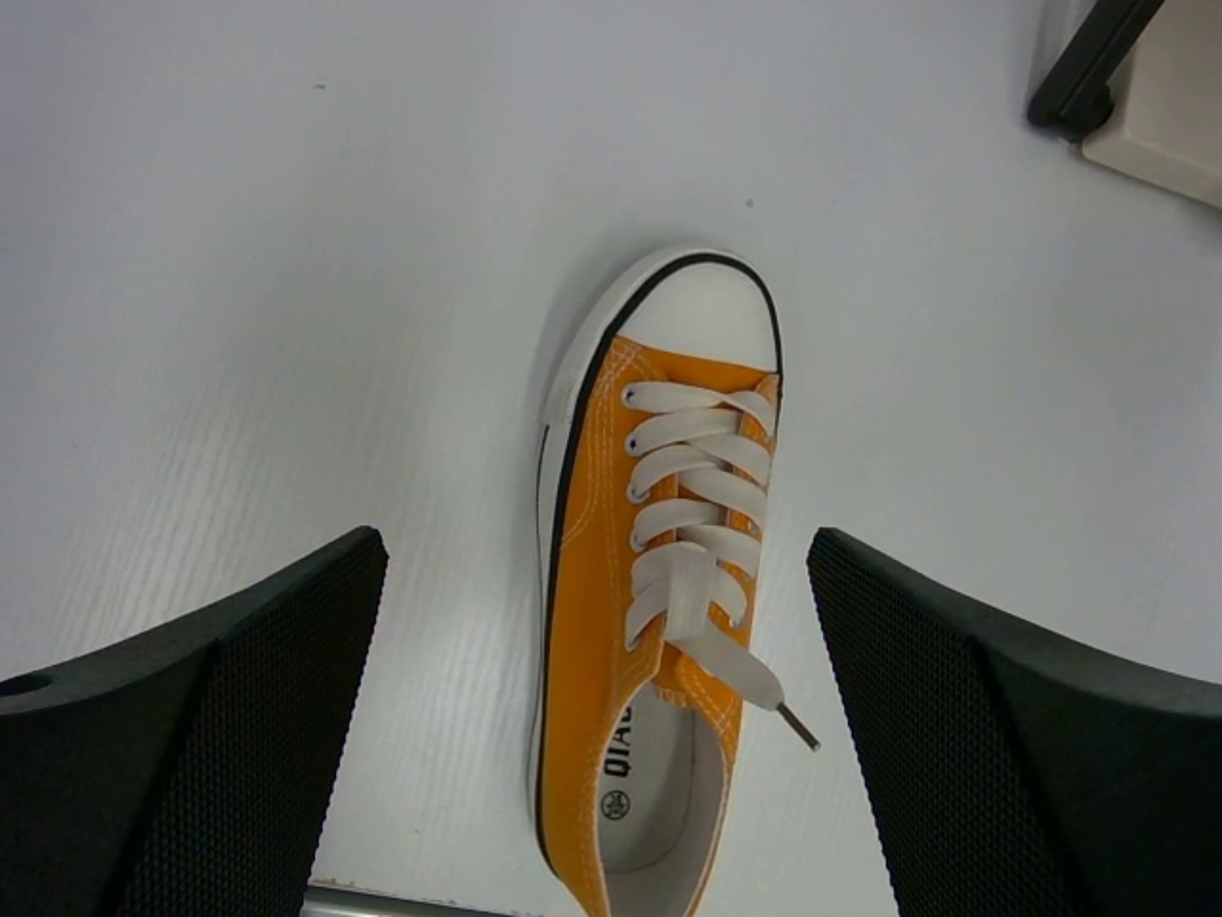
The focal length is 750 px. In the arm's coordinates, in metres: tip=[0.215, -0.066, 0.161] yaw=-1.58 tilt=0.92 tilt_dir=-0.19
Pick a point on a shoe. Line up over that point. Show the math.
Shoe: at (663, 402)
Going straight down, the gripper lands at: (511, 515)
Gap right in the picture ≈ 0.048 m
Gap up in the picture ≈ 0.041 m
Picture right, in the arm's axes = (cos(yaw), sin(yaw)) = (cos(-1.58), sin(-1.58)) = (-0.009, -1.000)
Picture up, in the arm's axes = (-sin(yaw), cos(yaw)) = (1.000, -0.009)
Move = gap right * picture right + gap up * picture up = 0.048 * (-0.009, -1.000) + 0.041 * (1.000, -0.009) = (0.041, -0.048) m
Goal = tip + move = (0.215, -0.066) + (0.041, -0.048) = (0.256, -0.114) m
Distance to move = sqrt(0.041^2 + (-0.048)^2) = 0.063 m
Lined up already (within 0.02 m)? 0.063 >= 0.02, so no
